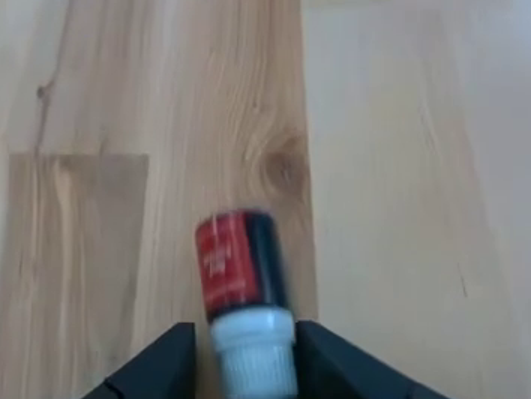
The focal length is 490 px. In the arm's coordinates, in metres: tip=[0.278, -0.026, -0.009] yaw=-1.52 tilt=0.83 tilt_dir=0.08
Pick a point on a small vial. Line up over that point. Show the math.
Small vial: at (236, 239)
Spot straight below the gripper: (249, 346)
Offset right in the picture ≈ -0.003 m
Offset up in the picture ≈ 0.018 m
Picture right, in the arm's axes = (cos(yaw), sin(yaw)) = (cos(-1.52), sin(-1.52)) = (0.051, -0.999)
Picture up, in the arm's axes = (-sin(yaw), cos(yaw)) = (0.999, 0.051)
Move = offset right × picture right + offset up × picture up = -0.003 × (0.051, -0.999) + 0.018 × (0.999, 0.051) = (0.018, 0.004) m
New position = tip + move = (0.278, -0.026) + (0.018, 0.004) = (0.296, -0.022) m
Length of the move = √(0.018² + 0.004²) = 0.018 m
Lined up to begin with (within 0.02 m)? 0.018 < 0.02, so yes
